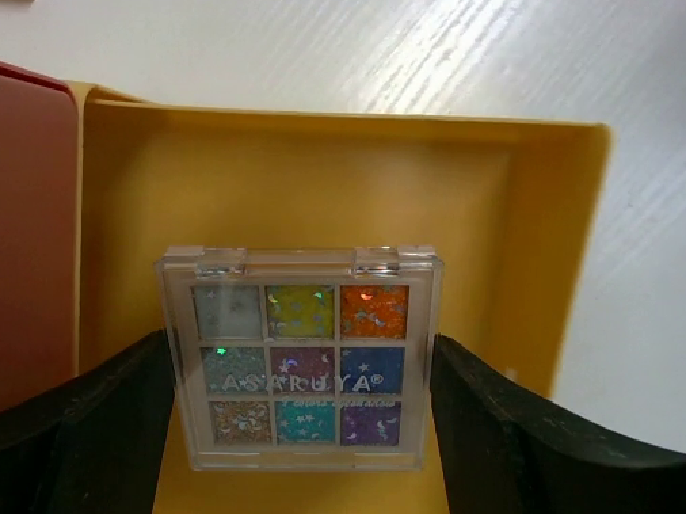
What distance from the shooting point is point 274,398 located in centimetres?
15.3

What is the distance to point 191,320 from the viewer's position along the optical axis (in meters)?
0.141

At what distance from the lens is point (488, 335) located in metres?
0.223

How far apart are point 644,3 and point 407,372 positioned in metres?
0.165

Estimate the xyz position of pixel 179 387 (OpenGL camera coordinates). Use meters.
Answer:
(-0.047, -0.037, -0.149)

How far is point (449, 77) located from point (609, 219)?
86mm

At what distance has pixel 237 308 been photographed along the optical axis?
13.9 centimetres

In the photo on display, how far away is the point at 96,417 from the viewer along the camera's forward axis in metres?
0.093

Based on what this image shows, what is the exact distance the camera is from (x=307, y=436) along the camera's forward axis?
160mm

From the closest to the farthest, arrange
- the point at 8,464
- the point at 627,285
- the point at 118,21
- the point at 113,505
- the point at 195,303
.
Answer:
the point at 8,464, the point at 113,505, the point at 195,303, the point at 118,21, the point at 627,285

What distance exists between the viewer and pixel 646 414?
232 millimetres

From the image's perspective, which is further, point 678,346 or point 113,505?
point 678,346

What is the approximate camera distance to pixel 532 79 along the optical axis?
206 millimetres

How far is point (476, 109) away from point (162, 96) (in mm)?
122

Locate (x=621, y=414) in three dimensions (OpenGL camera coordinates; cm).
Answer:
(12.2, -6.9, -23.2)

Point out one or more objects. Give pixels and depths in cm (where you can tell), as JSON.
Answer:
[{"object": "open yellow drawer", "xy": [298, 183], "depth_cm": 21.2}, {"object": "clear-cased multicoloured palette", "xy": [298, 361]}]

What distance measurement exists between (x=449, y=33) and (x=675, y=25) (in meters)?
0.084

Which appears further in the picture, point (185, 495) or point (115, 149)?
point (185, 495)
